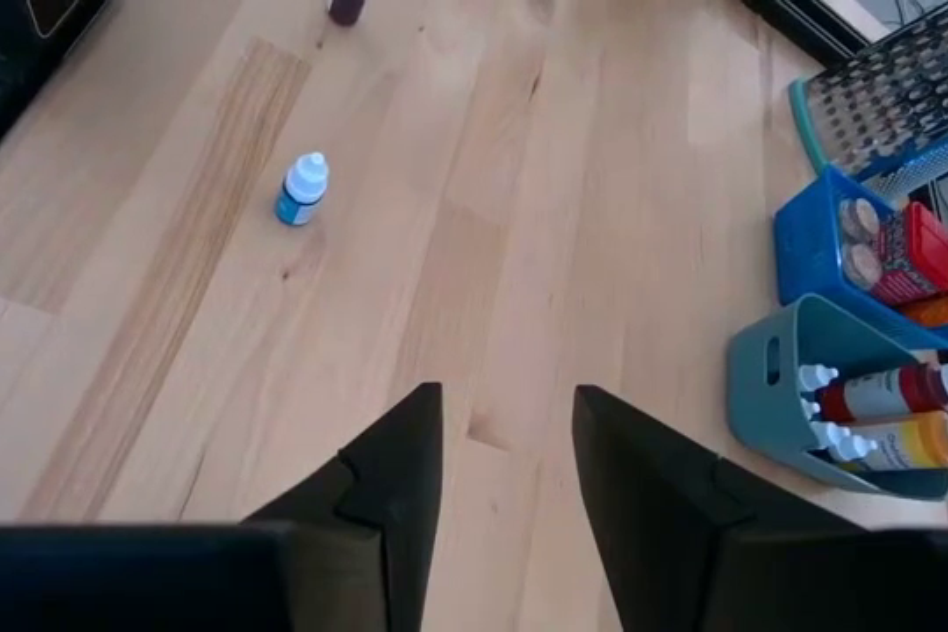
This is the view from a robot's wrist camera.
Question: Direction in the image for moving the small blue bottle @ <306, 181> to the red-capped bottle @ <917, 387>? Select up or down.
(1) down (2) up
Answer: 1

Question: To head to the blue bin @ <808, 234>, should the red-capped bottle @ <917, 387> move down or up in the image?
(1) up (2) down
Answer: 1

Question: Compared with the small blue bottle @ <306, 181>, which side is the red-capped bottle @ <917, 387> on in the image, left or right?
(1) right (2) left
Answer: 1

Question: Getting the blue bin @ <808, 234> to the small blue bottle @ <306, 181> means moving it which way on screen, right or left?
(1) right (2) left
Answer: 2

Question: Is the small blue bottle @ <306, 181> farther from the camera than the blue bin @ <808, 234>? Select farther if so, closer if not.
(1) farther (2) closer
Answer: 2

